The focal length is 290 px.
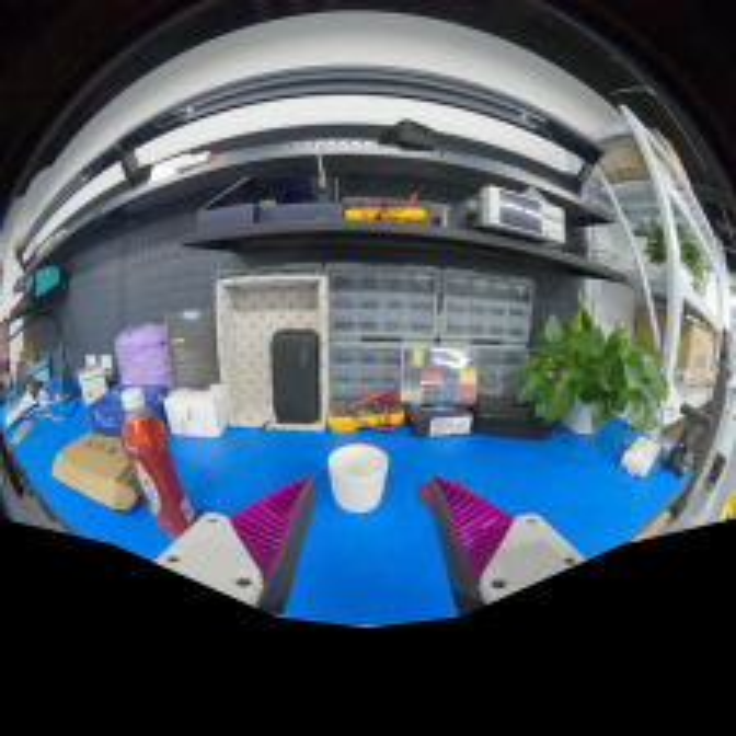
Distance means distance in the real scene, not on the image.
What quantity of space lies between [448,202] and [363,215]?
0.37 m

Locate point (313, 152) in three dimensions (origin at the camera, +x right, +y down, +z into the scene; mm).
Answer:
(-132, -503, 526)

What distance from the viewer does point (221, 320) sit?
580 millimetres

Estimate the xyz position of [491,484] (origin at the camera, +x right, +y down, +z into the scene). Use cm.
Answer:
(22.0, 21.4, 45.5)

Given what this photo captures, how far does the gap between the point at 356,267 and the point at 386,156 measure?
0.29 metres

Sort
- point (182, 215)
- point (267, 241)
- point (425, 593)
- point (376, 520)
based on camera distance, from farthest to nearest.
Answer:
point (182, 215) > point (267, 241) > point (376, 520) > point (425, 593)

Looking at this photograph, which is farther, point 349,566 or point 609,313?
point 609,313

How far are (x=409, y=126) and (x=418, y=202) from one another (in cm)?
28.9

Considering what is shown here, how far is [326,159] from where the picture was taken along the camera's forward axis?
21.80 inches

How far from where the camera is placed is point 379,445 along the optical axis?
60.0 cm

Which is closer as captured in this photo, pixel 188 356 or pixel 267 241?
pixel 188 356

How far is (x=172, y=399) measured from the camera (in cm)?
55.4

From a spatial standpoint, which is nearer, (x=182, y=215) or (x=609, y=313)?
(x=182, y=215)

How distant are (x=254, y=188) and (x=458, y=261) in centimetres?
61.5

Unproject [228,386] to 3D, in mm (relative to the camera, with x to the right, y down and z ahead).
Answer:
(-336, 47, 624)

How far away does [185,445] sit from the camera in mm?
533

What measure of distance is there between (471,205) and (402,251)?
0.31m

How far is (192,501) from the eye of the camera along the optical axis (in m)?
0.37

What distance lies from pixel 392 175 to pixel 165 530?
0.97 meters

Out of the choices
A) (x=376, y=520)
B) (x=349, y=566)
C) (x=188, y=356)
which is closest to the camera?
(x=349, y=566)

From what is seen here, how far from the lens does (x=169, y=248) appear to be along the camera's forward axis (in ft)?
2.40

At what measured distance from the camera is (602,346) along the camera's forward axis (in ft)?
1.78

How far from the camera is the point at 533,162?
0.65 m
